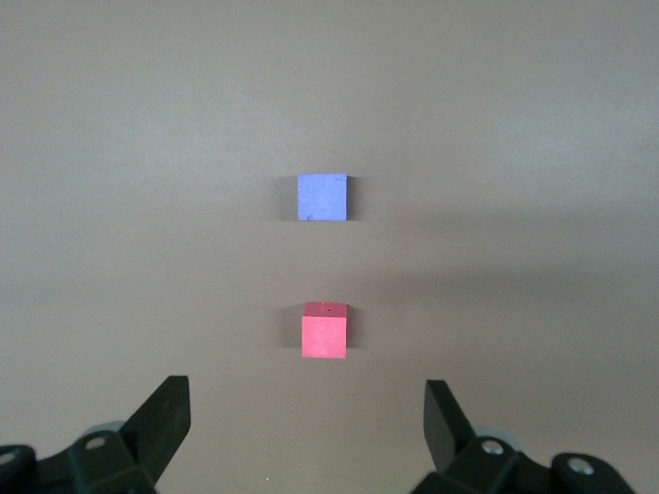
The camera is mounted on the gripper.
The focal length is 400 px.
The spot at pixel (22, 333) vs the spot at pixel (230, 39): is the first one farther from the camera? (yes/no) yes
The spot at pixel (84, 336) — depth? 61.2 centimeters
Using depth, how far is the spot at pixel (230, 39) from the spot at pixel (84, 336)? 48.9 centimeters
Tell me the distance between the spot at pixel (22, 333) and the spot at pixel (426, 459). 66.5 centimeters
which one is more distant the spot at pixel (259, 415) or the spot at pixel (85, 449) the spot at pixel (259, 415)
